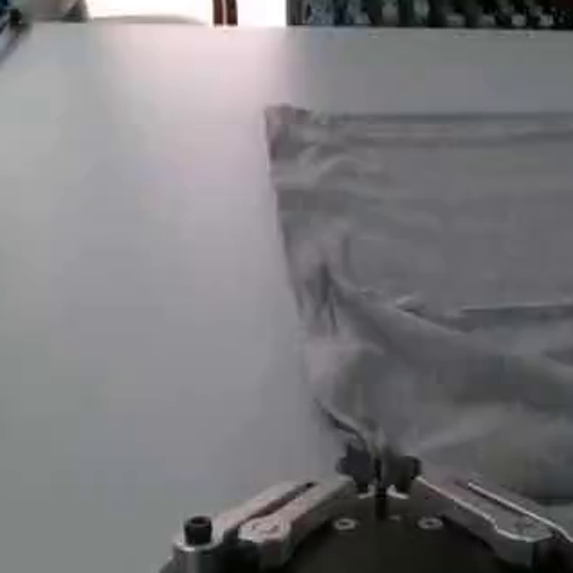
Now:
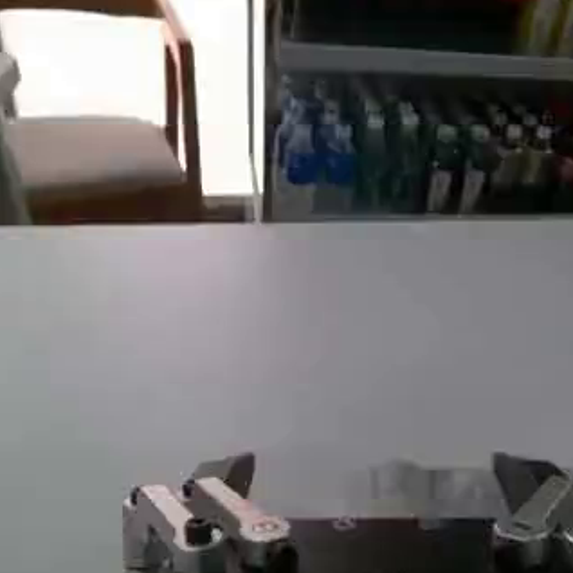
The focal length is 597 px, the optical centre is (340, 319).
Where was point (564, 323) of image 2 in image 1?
[442, 73]
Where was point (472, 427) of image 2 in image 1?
[358, 108]
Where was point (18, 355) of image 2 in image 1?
[101, 73]
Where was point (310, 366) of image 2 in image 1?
[270, 83]
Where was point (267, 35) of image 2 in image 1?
out of view
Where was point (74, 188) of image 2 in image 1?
hidden
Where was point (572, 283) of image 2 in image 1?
[459, 58]
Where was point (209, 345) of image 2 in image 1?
[211, 73]
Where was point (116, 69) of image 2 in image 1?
out of view
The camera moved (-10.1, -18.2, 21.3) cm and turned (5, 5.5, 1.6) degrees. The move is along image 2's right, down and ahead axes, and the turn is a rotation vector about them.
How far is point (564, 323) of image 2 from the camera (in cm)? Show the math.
Match in image 1: (442, 73)
Lens distortion: small
With the camera's turn undone = (442, 73) rotated by (-5, -5.5, -1.6) degrees = (376, 132)
Shift in y = 132 − 323 = -191 px
Pixels from centre = 132 − 319 = -187 px
Depth = (focal length × move down − pixels from centre × move ahead) / shift = (597 × (-18.2) − (-187) × 21.3) / (-191) = (-10865.4 − (-3983.1)) / (-191) = -6882.3 / (-191) = 36.0 cm
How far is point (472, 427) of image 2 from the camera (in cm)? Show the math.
Match in image 1: (358, 108)
Lens distortion: small
With the camera's turn undone = (358, 108) rotated by (-5, -5.5, -1.6) degrees = (296, 165)
Shift in y = 165 − 427 = -262 px
Pixels from centre = 165 − 319 = -154 px
Depth = (focal length × move down − pixels from centre × move ahead) / shift = (597 × (-18.2) − (-154) × 21.3) / (-262) = (-10865.4 − (-3280.2)) / (-262) = -7585.2 / (-262) = 29.0 cm
